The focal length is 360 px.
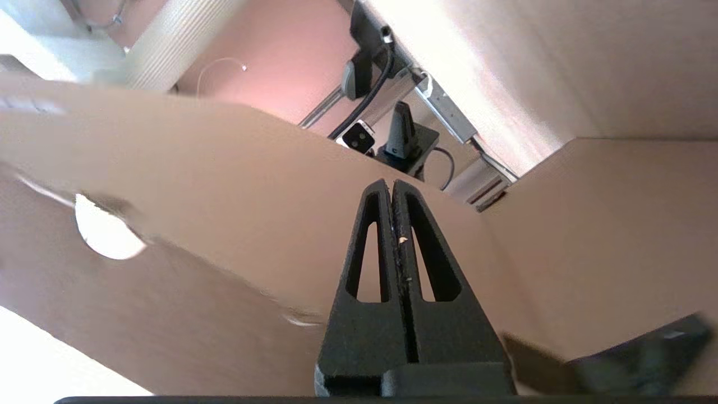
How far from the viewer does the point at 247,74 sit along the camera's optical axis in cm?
133.6

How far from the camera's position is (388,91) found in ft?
4.238

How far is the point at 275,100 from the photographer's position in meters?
1.363

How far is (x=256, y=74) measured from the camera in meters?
1.334

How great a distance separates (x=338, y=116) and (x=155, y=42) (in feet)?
2.118

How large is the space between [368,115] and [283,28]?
43.7 centimetres

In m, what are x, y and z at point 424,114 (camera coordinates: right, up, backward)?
(0.224, 0.306, -1.247)

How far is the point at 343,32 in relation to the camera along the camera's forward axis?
1302 mm

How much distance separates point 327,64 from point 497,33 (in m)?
1.044

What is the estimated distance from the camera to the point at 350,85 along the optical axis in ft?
4.283

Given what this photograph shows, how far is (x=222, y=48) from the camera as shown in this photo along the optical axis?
4.293 ft

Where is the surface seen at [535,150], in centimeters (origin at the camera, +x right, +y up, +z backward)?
(28.1, 8.4, -57.0)

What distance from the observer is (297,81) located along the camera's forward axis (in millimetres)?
1344

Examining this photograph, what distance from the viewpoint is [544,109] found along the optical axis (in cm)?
41.3

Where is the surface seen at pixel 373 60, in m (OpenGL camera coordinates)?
(0.049, 0.505, -1.277)
